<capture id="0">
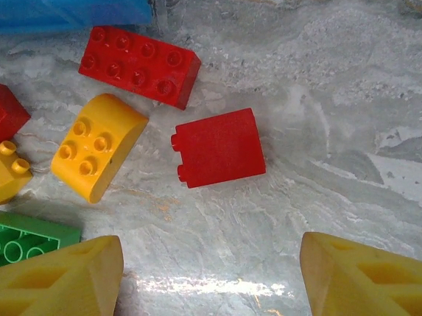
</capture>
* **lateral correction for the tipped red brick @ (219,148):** 0.004 m right
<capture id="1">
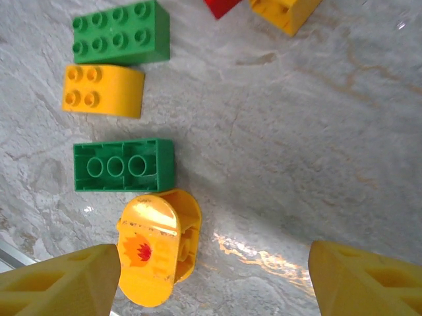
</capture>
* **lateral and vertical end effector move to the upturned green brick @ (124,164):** 0.055 m left, then 0.001 m up
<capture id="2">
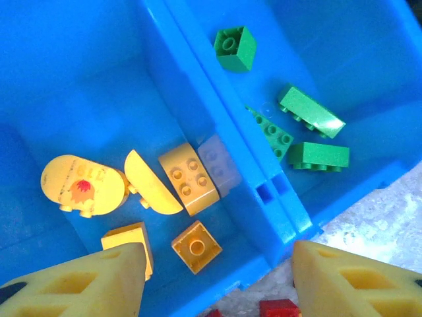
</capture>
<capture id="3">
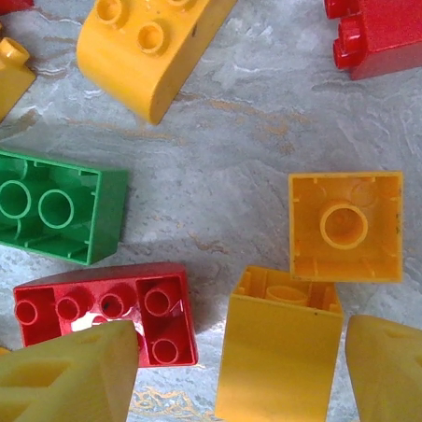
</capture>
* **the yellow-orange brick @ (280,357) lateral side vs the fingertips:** right
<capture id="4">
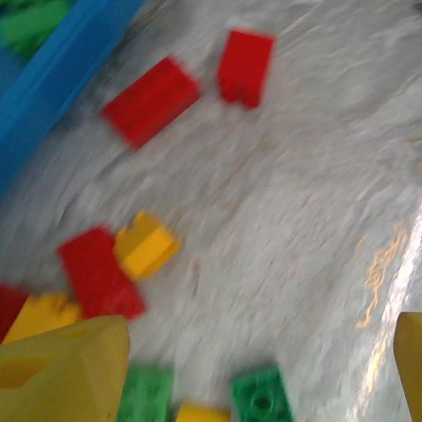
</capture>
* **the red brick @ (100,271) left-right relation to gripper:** left
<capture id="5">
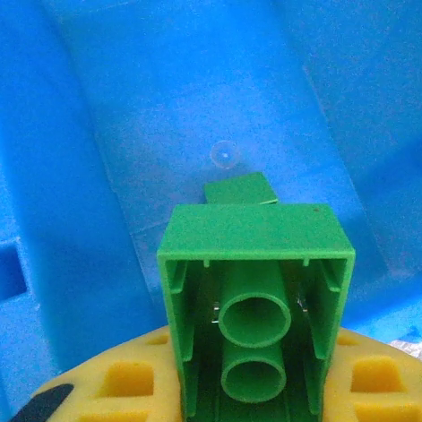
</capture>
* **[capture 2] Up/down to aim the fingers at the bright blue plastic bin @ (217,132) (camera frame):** up
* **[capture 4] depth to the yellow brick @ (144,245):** 0.219 m
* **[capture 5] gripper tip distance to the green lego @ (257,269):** 0.031 m
